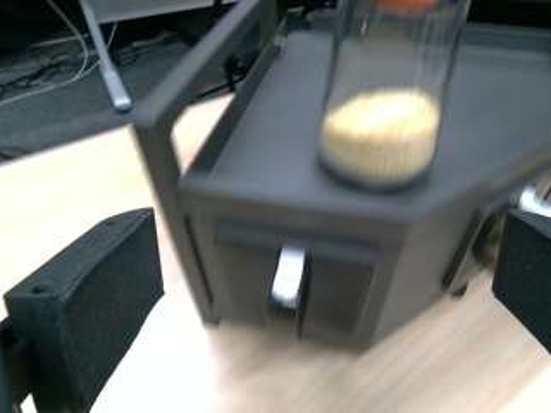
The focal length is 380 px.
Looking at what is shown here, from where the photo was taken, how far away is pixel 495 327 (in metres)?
0.249

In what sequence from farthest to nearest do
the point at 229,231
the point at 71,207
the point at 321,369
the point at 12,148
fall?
1. the point at 12,148
2. the point at 71,207
3. the point at 321,369
4. the point at 229,231

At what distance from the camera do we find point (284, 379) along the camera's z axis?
0.223m

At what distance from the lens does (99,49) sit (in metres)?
2.263

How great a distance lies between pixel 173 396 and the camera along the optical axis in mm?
210

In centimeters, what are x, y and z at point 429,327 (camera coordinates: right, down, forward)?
(10.6, 8.3, 25.0)

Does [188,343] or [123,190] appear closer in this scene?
[188,343]

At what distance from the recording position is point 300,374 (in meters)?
0.226

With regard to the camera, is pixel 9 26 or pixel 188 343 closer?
pixel 188 343

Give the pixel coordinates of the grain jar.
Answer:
(384, 95)

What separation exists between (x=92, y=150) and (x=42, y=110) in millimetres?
2075

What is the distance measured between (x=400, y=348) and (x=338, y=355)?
0.042 meters

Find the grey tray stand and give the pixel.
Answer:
(412, 202)

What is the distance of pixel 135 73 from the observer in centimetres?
241.0

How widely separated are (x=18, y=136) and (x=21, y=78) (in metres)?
0.647

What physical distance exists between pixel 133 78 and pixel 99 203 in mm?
2302

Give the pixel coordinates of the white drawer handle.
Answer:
(288, 276)

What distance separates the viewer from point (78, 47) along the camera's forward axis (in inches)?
100.43

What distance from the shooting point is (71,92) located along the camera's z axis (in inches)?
88.42

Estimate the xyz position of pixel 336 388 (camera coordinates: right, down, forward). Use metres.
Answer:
(0.037, 0.109, 0.221)
